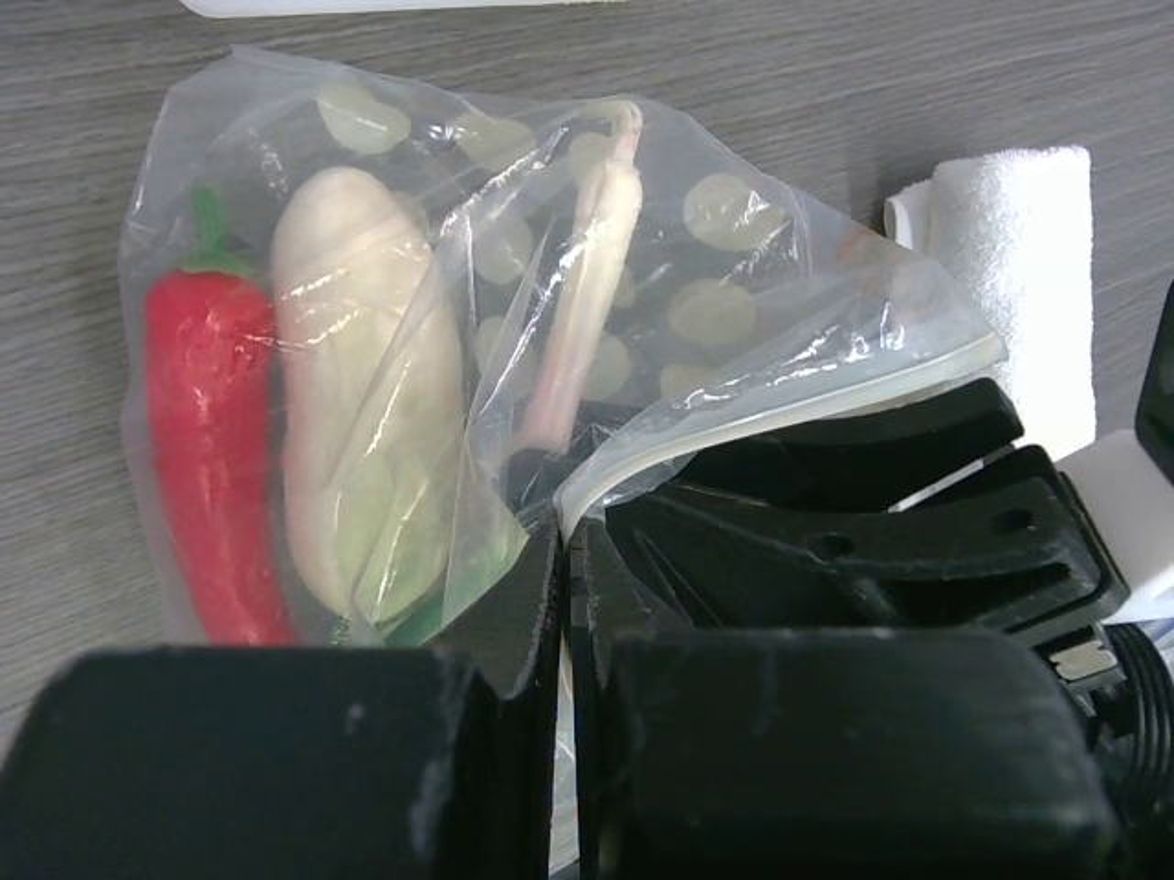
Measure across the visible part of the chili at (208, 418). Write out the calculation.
Physical size ≈ 3.2 cm
Opposite edges: (149, 423), (268, 415)
Size in the image = √((268 − 149)² + (423 − 415)²) = 119 px
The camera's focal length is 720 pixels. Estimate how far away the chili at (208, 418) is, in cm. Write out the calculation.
Depth = focal length × physical size / size in the image = 720 × 3.2 / 119 = 19.4 cm
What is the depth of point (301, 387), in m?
0.200
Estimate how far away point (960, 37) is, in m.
0.338
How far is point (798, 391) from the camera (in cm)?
17.6
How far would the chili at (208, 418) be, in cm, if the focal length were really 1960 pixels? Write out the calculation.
Depth = focal length × physical size / size in the image = 1960 × 3.2 / 119 = 52.7 cm
